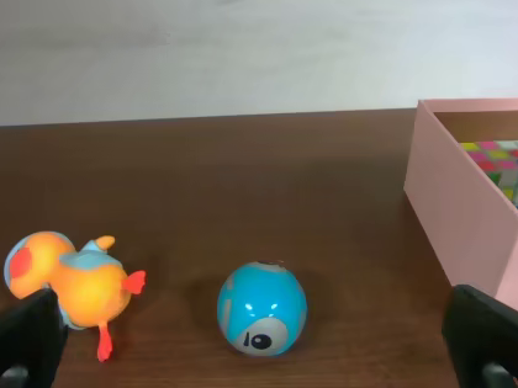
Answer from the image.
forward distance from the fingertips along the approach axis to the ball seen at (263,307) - 10.9 centimeters
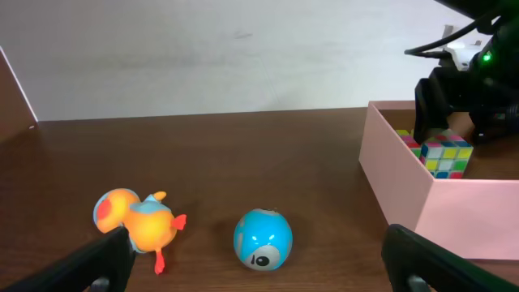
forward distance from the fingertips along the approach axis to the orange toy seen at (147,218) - 14.1 centimeters
